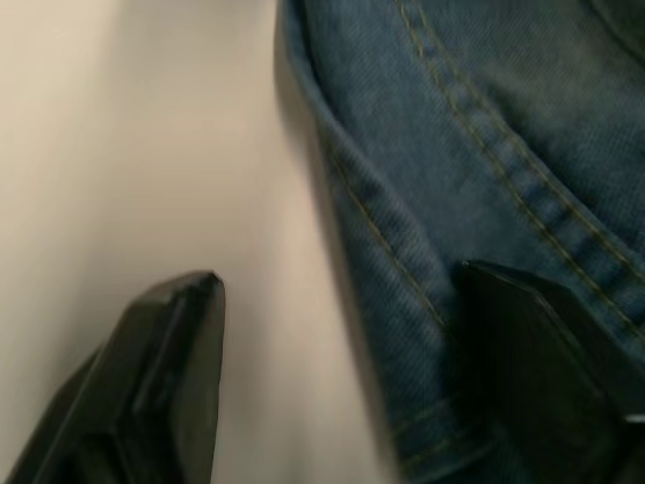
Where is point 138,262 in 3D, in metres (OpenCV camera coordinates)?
(-0.042, 0.005, 0.103)

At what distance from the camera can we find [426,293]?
92 millimetres

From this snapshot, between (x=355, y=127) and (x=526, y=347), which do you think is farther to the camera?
(x=355, y=127)

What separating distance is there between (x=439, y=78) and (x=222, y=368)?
0.281ft

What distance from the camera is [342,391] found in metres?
0.09

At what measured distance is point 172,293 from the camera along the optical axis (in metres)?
0.08

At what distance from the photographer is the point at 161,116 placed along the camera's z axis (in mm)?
117

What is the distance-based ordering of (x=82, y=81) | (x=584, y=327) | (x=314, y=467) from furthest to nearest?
1. (x=82, y=81)
2. (x=314, y=467)
3. (x=584, y=327)

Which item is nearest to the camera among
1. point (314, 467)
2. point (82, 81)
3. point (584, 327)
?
point (584, 327)

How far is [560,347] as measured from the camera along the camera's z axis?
64 mm

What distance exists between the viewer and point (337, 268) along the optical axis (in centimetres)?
10.3

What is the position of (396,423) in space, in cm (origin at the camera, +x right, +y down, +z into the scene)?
(1.5, 3.6, 9.1)

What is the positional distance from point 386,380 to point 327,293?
2.2cm

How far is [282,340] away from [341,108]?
5.5 centimetres

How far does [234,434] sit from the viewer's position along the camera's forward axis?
0.09m

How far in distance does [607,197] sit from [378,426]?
2.64 inches

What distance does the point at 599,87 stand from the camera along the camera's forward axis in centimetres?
10.7

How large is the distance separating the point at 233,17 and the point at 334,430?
0.11 m

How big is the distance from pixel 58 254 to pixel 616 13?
148mm

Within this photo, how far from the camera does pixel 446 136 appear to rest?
0.11 metres

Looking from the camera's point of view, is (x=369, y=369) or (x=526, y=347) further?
(x=369, y=369)

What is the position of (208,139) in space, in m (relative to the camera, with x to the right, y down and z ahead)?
(-0.029, -0.026, 0.115)

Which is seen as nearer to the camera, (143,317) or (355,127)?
(143,317)
